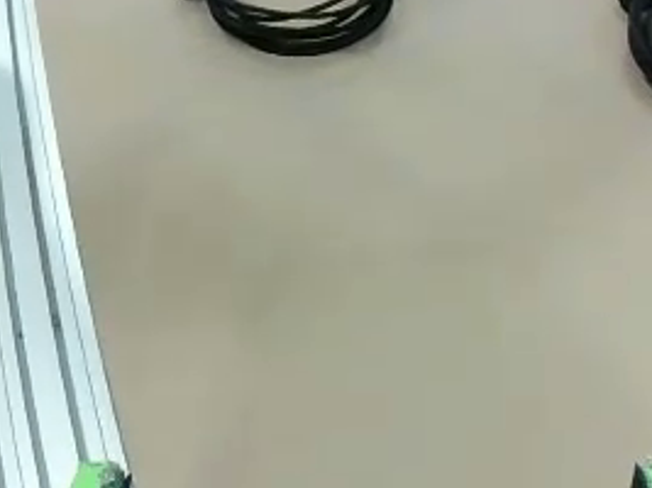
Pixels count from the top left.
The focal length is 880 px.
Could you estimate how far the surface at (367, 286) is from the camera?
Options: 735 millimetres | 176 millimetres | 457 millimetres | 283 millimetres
457 millimetres
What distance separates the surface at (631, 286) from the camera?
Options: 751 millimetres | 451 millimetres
451 millimetres
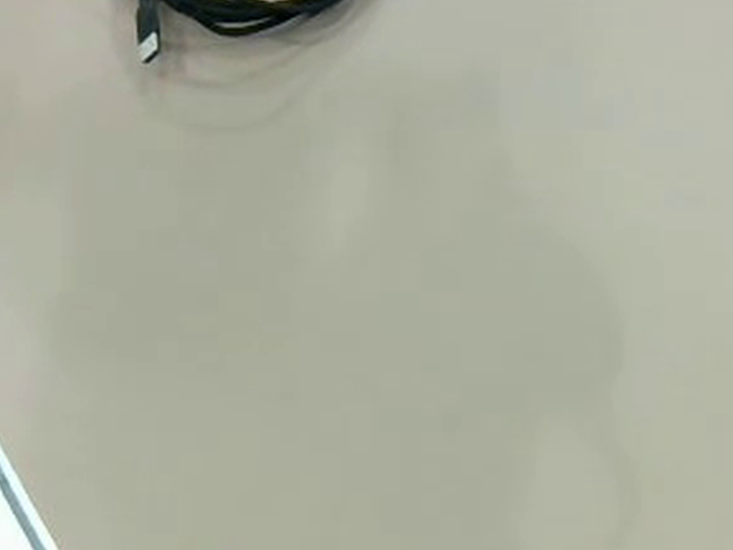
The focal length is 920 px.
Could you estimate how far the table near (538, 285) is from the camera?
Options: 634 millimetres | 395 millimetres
395 millimetres
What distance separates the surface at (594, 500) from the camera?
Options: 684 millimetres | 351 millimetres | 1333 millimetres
351 millimetres
